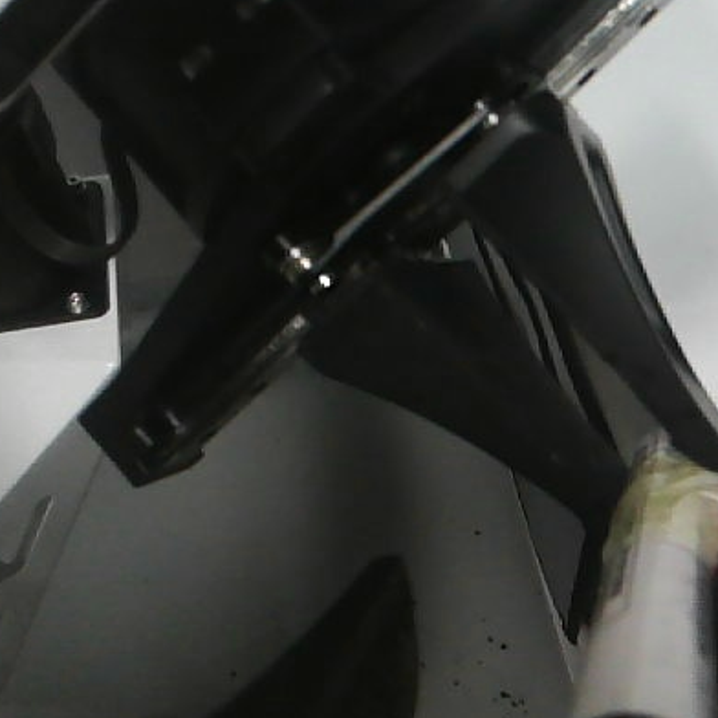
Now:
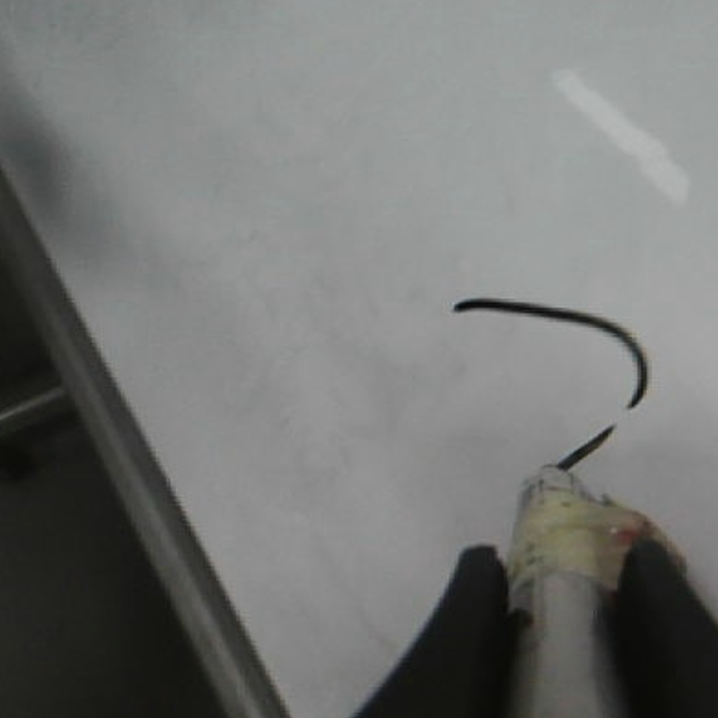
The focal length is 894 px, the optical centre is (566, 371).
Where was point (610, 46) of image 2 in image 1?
out of view
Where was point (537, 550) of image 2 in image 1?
moved
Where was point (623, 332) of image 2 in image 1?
out of view
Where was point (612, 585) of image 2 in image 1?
on the gripper
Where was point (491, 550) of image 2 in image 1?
on the gripper
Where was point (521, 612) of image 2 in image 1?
on the gripper
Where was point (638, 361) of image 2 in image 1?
out of view
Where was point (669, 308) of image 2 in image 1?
out of view
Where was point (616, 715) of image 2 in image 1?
on the gripper
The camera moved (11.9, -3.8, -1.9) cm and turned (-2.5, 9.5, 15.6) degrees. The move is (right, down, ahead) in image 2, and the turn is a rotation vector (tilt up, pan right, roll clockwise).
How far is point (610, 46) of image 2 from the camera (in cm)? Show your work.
Match in image 1: out of view, so can't triangulate
Depth by eye ≈ 20.6 cm
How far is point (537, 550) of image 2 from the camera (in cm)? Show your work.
Match in image 1: it moved, so can't triangulate
Depth by eye ≈ 12.4 cm
